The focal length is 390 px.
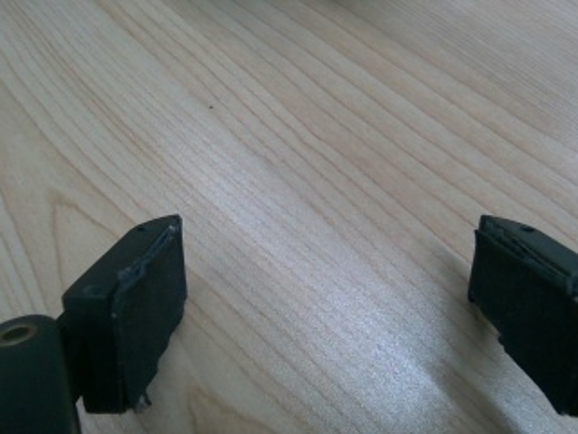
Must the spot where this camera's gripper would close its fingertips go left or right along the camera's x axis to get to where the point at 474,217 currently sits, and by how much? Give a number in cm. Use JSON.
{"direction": "right", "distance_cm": 4.4}

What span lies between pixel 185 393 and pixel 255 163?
6.8cm

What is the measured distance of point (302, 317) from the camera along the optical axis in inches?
3.95

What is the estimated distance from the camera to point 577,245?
0.356ft

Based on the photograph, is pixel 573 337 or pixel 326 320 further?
pixel 326 320

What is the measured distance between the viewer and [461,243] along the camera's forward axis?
10.9 centimetres

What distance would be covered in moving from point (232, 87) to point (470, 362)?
0.114m

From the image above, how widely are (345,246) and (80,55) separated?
12.6cm

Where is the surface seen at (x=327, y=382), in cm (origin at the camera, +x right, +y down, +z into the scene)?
(0.9, 3.9, 9.3)

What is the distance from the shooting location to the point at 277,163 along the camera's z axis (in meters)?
0.124

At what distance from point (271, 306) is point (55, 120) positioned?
0.328 feet

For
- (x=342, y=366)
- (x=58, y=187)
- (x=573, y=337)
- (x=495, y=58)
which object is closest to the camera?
(x=573, y=337)

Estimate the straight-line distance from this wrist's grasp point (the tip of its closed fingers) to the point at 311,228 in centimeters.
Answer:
0.6

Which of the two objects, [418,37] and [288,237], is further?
[418,37]

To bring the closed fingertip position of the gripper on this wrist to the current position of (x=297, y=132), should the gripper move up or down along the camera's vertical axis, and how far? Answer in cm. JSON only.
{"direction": "up", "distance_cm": 3.6}

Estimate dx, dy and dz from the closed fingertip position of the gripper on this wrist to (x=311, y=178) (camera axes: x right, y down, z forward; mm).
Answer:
(-3, -20, 9)

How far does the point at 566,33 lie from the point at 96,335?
190mm

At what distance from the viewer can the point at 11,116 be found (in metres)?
0.136

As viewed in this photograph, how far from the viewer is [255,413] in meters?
0.090

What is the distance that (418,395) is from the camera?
9.1 cm

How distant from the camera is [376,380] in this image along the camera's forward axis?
93mm

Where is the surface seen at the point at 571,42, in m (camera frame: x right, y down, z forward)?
(0.110, -0.068, 0.150)

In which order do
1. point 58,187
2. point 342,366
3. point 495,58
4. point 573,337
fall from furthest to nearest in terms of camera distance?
point 495,58
point 58,187
point 342,366
point 573,337

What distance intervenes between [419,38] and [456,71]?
0.069ft

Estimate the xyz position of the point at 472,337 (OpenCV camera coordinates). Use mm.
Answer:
(46, 30, 97)

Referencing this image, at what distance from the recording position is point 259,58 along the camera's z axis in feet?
0.484

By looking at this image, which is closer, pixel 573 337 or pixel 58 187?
pixel 573 337
